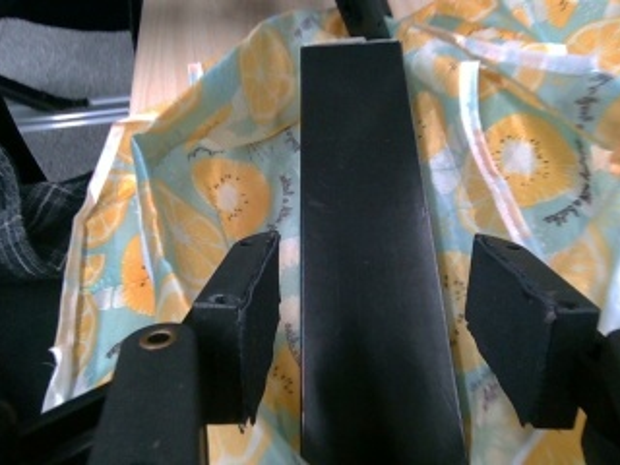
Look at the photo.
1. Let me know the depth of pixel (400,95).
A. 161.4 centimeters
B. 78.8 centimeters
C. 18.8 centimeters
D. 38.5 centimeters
C.
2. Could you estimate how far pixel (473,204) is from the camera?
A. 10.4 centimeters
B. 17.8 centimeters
B.
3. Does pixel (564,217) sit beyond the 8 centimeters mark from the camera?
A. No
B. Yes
B.
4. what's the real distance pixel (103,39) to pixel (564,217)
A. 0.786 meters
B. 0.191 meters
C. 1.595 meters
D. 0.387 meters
C.
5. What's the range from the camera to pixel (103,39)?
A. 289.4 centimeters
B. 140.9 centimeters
B.
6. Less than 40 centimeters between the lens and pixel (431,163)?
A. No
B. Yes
B.
